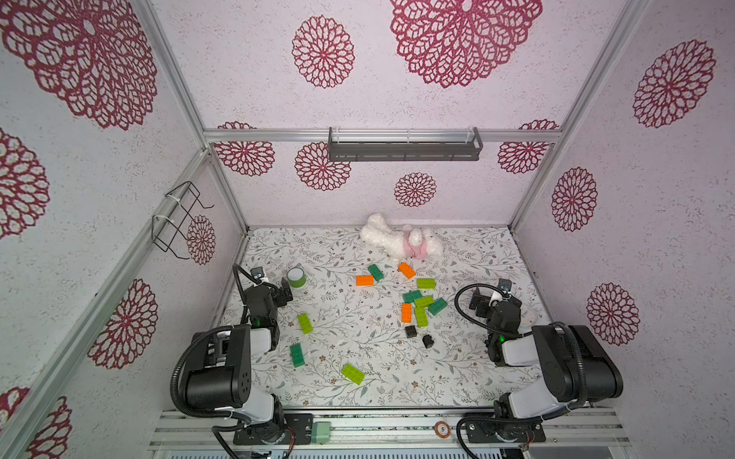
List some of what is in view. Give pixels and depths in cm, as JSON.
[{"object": "white pink plush toy", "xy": [406, 242], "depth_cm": 104.7}]
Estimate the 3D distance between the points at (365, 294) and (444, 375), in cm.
36.6
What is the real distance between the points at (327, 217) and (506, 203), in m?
0.76
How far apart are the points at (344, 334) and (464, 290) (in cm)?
40.3
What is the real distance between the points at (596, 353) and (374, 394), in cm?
54.6
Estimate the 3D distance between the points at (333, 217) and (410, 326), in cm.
58.9
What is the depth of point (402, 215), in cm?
124.5
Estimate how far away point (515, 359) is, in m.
0.65
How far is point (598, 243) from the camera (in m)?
0.84
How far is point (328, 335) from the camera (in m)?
0.93
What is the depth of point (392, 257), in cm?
111.0
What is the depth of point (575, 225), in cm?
93.4
